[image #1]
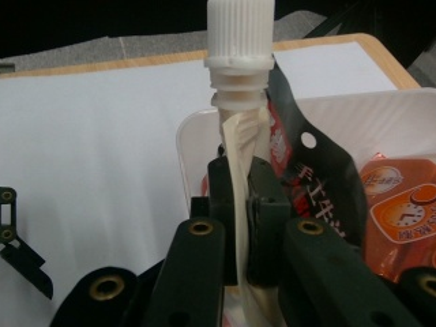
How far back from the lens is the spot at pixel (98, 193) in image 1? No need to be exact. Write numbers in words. Ten inches.
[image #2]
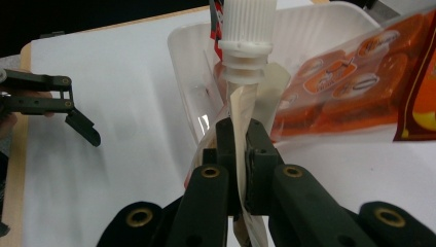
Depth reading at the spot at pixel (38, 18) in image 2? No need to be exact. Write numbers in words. Thirty-nine inches.
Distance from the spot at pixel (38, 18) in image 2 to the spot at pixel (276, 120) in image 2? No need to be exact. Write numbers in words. Forty-nine inches.
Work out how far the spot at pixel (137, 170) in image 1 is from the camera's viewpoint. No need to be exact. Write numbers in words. Eleven inches.
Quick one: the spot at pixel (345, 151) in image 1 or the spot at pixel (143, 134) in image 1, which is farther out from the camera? The spot at pixel (143, 134) in image 1.
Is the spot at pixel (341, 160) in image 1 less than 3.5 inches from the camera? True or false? False.
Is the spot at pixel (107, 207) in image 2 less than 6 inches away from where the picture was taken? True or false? False.
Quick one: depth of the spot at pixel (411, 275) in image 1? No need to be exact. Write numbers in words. Two inches.
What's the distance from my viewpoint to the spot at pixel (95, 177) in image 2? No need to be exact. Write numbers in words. Ten inches.
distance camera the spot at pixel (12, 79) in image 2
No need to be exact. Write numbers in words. Seven inches.
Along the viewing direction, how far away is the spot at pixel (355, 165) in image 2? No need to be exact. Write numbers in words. Ten inches.
